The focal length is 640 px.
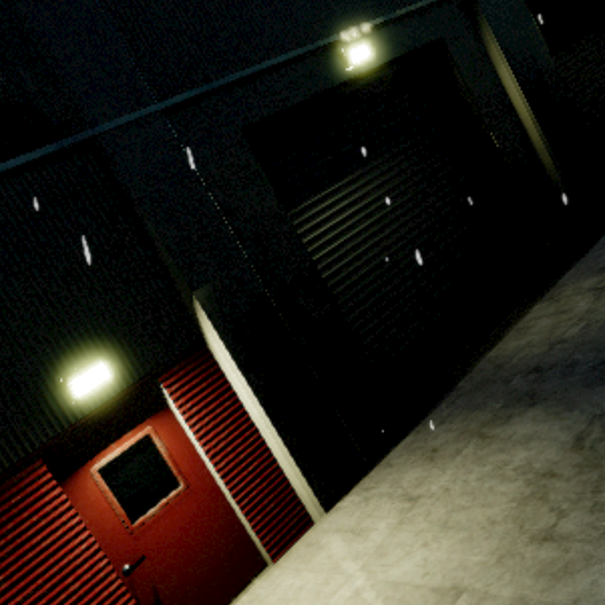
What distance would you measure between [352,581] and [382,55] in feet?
25.8

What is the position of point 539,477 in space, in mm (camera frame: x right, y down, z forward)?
(2055, 1587, 5893)

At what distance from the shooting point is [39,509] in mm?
5514

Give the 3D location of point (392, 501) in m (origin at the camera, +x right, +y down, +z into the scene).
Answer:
(0.92, 2.14, 6.79)

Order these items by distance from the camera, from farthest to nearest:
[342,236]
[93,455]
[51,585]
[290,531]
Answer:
[342,236] > [290,531] > [93,455] > [51,585]

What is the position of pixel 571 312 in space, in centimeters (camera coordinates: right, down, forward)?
(365, 22, 959)

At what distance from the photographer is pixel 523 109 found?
12352 millimetres

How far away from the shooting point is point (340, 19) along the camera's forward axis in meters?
10.1

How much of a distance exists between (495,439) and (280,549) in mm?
2615

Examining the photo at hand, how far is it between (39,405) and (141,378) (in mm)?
1121

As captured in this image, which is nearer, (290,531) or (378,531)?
(378,531)

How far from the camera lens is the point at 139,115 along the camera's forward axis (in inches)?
280

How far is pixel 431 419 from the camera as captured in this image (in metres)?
8.44

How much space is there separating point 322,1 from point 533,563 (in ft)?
26.8

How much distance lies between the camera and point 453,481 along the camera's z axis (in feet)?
21.6

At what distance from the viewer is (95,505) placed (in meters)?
5.96

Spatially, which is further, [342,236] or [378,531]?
[342,236]

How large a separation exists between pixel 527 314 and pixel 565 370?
2.81 metres

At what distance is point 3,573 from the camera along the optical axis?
16.9 feet

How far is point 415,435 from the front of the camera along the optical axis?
820cm

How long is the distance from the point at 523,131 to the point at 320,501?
26.7 ft

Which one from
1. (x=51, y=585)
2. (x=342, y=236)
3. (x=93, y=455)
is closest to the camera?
(x=51, y=585)
